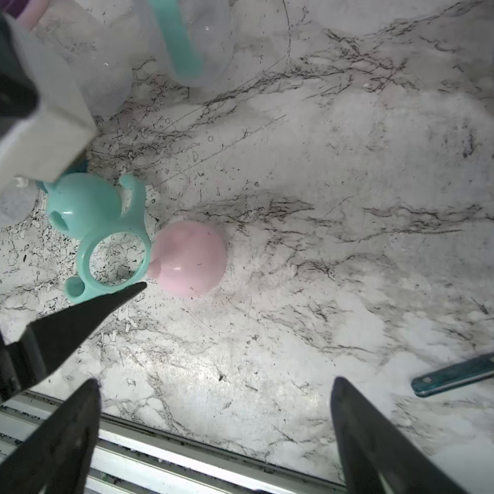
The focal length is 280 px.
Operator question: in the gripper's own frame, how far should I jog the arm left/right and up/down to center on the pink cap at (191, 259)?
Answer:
left by 2.2 cm, down by 2.7 cm
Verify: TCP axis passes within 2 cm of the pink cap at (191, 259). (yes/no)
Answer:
no
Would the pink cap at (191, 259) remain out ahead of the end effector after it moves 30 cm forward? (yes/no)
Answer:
no
